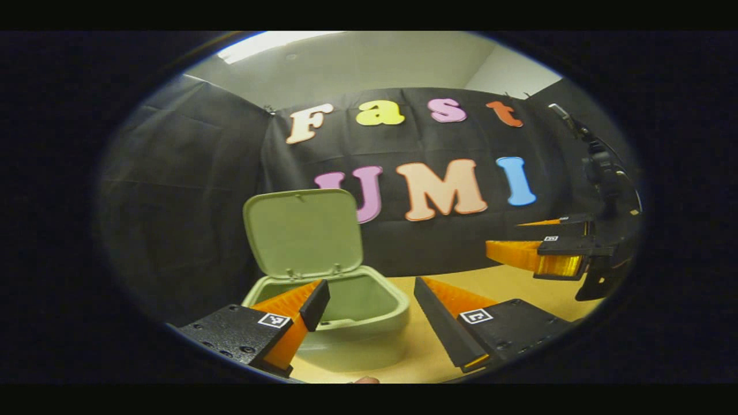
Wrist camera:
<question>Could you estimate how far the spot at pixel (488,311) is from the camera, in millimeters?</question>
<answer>66 millimeters</answer>
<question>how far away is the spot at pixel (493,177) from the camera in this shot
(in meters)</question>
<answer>0.658 meters</answer>
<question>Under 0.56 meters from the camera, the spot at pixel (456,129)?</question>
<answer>no</answer>
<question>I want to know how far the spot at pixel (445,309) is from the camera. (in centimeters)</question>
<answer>8.5 centimeters</answer>
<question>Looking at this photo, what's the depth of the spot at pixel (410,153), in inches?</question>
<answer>29.4 inches</answer>
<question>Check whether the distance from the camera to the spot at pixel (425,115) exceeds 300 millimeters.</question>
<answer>yes</answer>
